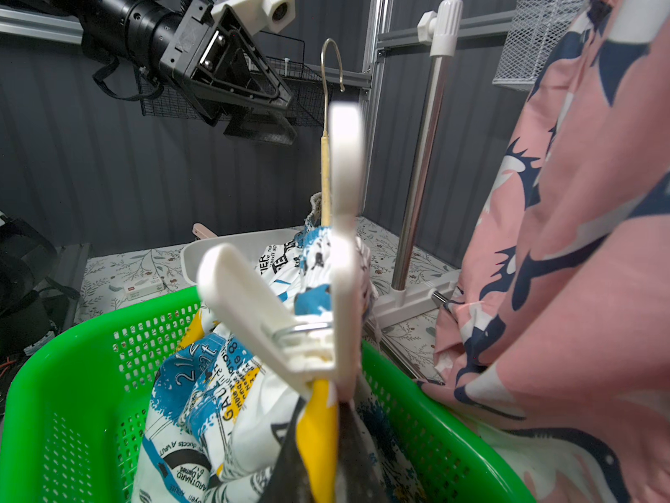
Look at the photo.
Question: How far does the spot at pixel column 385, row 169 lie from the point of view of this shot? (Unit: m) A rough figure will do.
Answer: It's roughly 0.86 m from the lens.

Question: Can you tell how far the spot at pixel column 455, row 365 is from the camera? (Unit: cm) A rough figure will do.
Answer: Approximately 32 cm.

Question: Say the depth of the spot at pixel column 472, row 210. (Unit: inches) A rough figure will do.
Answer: Its depth is about 26 in.

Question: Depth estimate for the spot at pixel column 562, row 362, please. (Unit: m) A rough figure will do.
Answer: The spot at pixel column 562, row 362 sits about 0.12 m away.

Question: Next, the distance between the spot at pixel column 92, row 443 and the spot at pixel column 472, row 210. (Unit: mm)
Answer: I'd say 712 mm.

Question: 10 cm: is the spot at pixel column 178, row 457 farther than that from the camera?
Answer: yes

